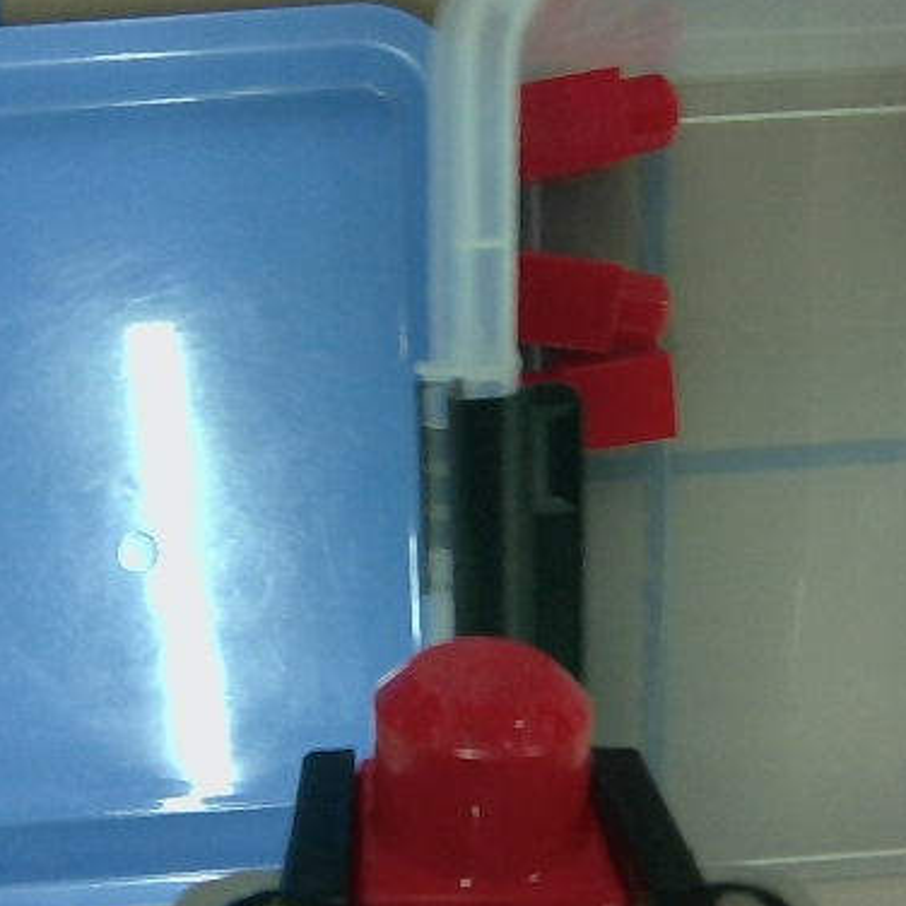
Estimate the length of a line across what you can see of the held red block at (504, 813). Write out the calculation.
Real size ~ 2.8 cm
Opposite edges: (360, 813), (596, 813)
Size in pixels = 596 - 360 = 236 px
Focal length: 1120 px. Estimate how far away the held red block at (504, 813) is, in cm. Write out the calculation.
Distance = focal length * real size / size in pixels = 1120 * 2.8 / 236 = 13.3 cm
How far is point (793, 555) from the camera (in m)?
0.44
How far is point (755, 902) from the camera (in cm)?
11.2
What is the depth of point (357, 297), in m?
0.42
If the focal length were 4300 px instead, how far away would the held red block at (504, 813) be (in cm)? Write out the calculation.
Distance = focal length * real size / size in pixels = 4300 * 2.8 / 236 = 51.0 cm
